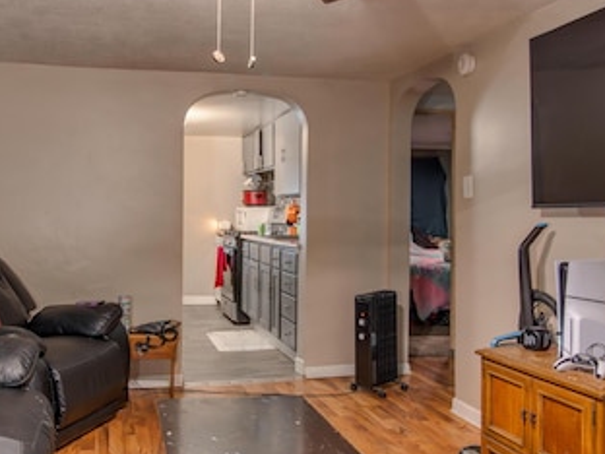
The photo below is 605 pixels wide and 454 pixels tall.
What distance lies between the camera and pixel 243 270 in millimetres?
7304

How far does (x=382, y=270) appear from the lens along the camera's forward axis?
5.17 m

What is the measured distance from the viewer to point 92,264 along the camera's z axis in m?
4.60

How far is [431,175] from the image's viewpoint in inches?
314

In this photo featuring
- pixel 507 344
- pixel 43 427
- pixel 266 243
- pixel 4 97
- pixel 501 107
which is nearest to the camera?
pixel 43 427

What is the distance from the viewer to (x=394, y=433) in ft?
12.1

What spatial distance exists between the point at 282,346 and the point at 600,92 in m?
3.82

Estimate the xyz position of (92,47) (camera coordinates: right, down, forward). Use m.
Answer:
(-1.27, -1.08, 4.09)

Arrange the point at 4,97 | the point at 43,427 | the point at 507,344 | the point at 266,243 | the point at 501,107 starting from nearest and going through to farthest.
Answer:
the point at 43,427, the point at 507,344, the point at 501,107, the point at 4,97, the point at 266,243

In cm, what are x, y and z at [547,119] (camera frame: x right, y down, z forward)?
(104, -45, 295)

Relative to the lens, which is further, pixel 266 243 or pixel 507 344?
pixel 266 243

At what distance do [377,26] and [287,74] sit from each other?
1297 millimetres

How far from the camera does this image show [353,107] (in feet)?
16.8

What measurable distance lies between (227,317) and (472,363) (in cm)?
434

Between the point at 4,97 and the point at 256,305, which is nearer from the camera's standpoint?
the point at 4,97

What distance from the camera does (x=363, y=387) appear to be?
15.1ft

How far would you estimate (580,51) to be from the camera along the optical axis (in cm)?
274

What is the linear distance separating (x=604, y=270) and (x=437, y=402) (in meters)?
1.98

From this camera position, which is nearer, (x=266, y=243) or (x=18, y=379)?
(x=18, y=379)

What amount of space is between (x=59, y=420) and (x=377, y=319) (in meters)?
2.20

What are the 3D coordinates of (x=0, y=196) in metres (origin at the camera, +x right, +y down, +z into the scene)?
(-2.02, -0.20, 4.44)

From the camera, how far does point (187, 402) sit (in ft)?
8.61

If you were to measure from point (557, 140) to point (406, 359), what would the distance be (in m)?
2.55
